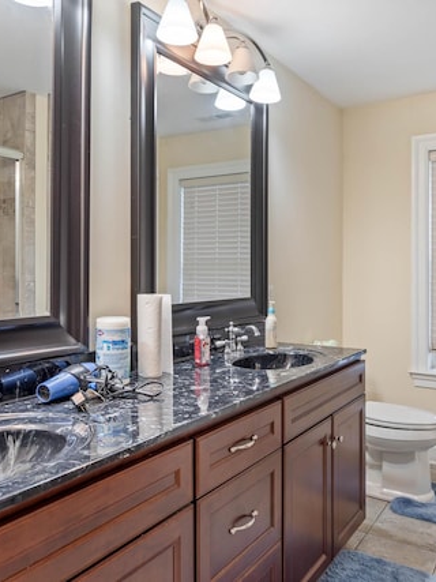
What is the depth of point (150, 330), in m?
1.596
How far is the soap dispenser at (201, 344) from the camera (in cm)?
184.4
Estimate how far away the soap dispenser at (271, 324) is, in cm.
227.7
